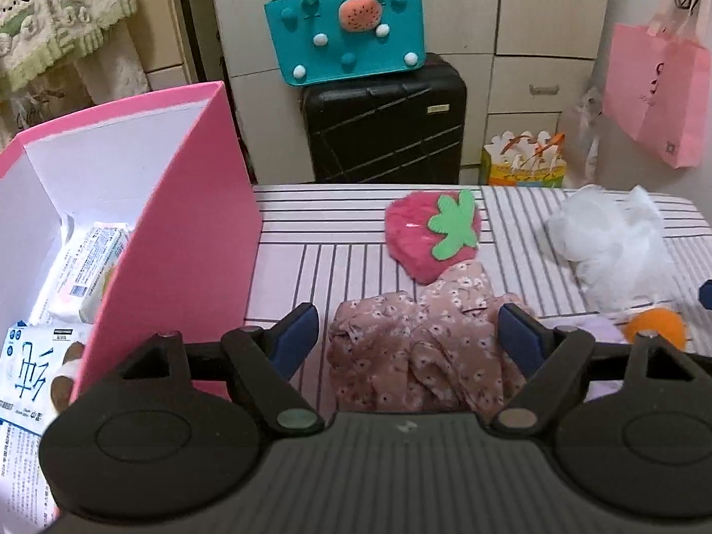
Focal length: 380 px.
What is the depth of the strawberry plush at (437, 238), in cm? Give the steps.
Physical size ≈ 5.4 cm
Edges: (385, 238), (478, 238)
Apparent size = 478 − 385 = 93 px
Depth = focal length × physical size / apparent size = 380 × 5.4 / 93 = 22.1 cm
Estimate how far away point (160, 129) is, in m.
0.19
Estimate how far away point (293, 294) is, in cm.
21.8
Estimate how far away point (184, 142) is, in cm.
13.8
